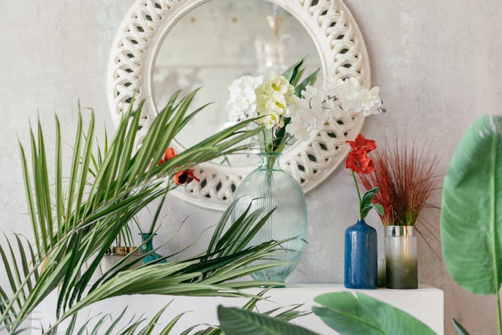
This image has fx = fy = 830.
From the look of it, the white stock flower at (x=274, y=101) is 241 centimetres from the camera.
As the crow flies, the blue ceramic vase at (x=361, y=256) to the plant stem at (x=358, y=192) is 19 centimetres.
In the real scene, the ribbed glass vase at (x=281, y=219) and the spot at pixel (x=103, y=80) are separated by 76 centimetres, point to point.
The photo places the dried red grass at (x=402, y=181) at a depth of 261 centimetres.
